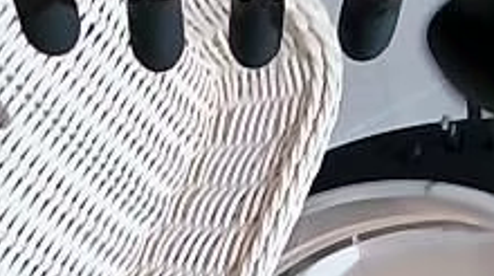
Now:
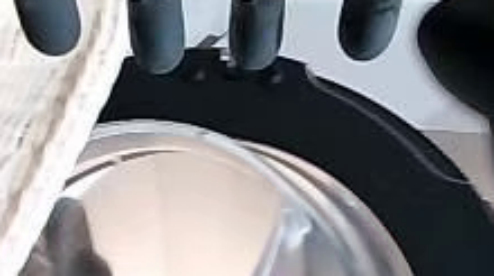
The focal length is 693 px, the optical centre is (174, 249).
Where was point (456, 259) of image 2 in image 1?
out of view
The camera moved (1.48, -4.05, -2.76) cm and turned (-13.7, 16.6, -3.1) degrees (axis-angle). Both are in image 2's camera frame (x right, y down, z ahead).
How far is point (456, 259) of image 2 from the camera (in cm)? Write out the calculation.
In image 1: out of view, so can't triangulate
Depth by eye ≈ 38.1 cm
